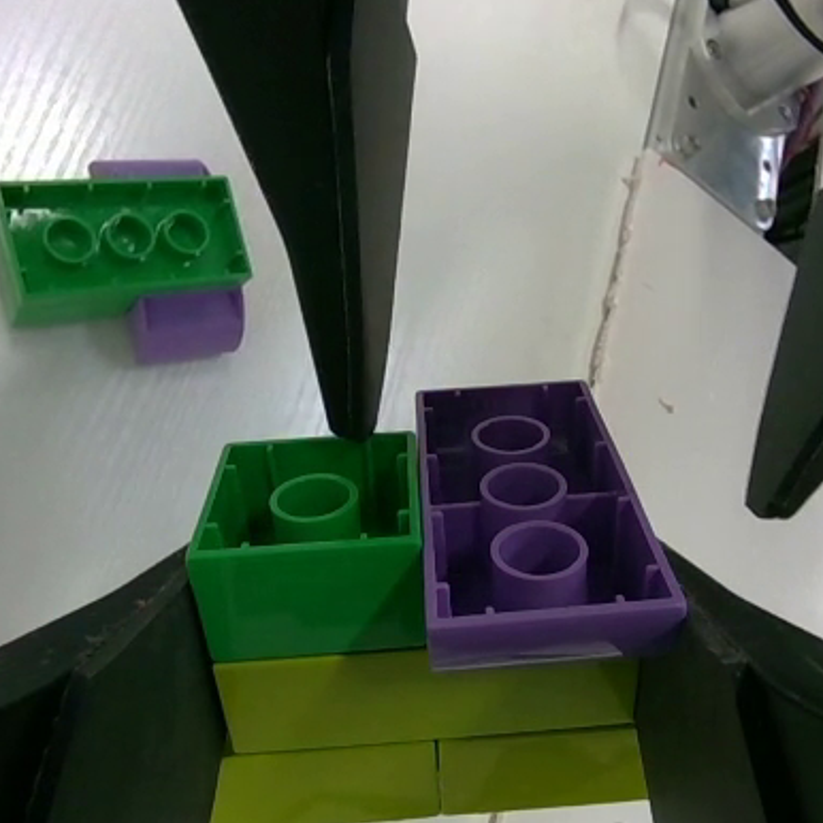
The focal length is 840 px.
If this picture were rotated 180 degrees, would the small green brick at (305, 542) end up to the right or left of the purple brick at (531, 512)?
Right
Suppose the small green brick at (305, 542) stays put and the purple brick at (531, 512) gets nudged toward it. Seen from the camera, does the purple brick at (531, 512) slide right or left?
Left
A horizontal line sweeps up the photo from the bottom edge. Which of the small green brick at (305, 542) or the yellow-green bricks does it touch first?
The yellow-green bricks
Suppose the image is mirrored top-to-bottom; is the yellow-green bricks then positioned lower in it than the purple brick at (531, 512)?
No
